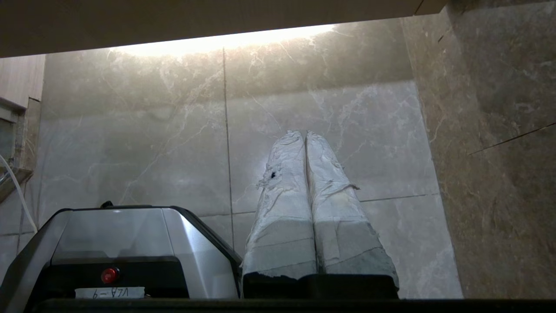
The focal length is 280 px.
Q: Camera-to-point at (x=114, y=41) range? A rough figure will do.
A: Roughly 627 mm
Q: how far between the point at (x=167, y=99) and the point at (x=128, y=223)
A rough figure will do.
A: Roughly 409 mm
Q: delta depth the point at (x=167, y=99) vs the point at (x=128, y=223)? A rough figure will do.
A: Roughly 289 mm
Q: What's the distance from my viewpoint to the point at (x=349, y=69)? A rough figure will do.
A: Roughly 847 mm
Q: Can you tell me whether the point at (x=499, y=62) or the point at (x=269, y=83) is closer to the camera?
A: The point at (x=499, y=62)
